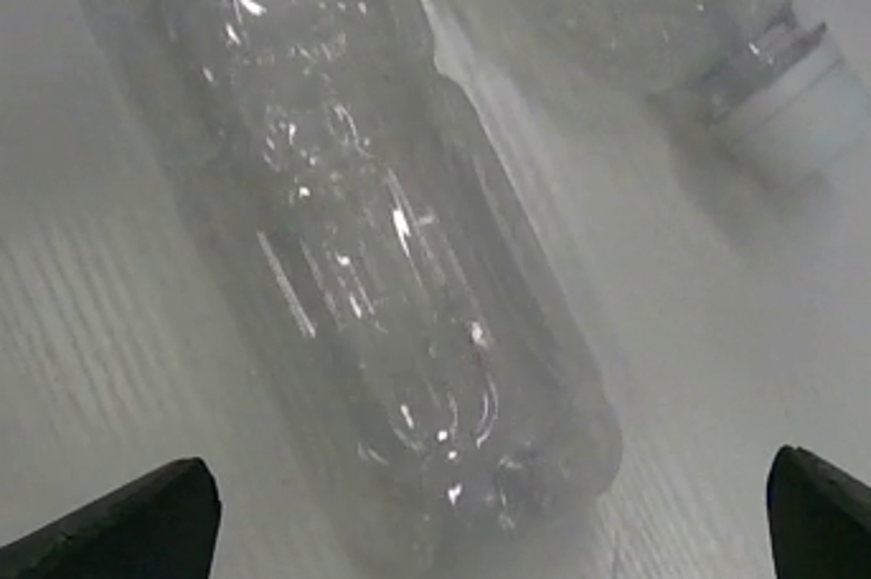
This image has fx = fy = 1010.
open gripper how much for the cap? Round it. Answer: approximately 2 cm
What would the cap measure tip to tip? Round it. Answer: approximately 3 cm
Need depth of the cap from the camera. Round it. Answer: approximately 20 cm
